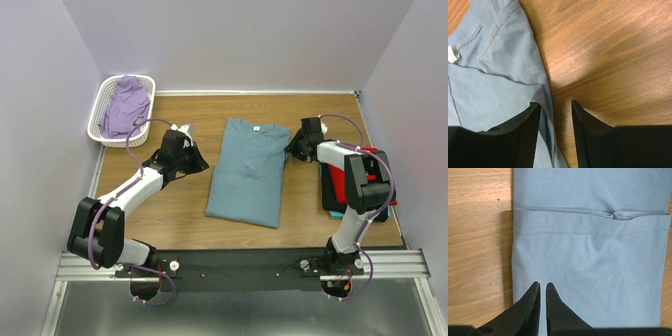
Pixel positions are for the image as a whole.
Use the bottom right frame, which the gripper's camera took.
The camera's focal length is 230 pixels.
For this photo, is the spot at 532,312 or the cloth at 591,173 closer to the camera? Answer: The spot at 532,312
The spot at 533,230 or the spot at 596,220, farther from camera? Answer: The spot at 596,220
Give me the direct distance from the spot at 596,220 to the spot at 515,169. Give it in cm. Answer: 12.1 cm
Less than 50 cm from the camera: is that where the spot at 496,287 is? (Y/N) Answer: Y
How far off is the spot at 495,177 from the cloth at 591,173? Give it in cm. Answer: 12.3 cm
Could you tell me how far apart the spot at 496,287 and the spot at 474,322 really are? Give it in cm. Answer: 4.0 cm
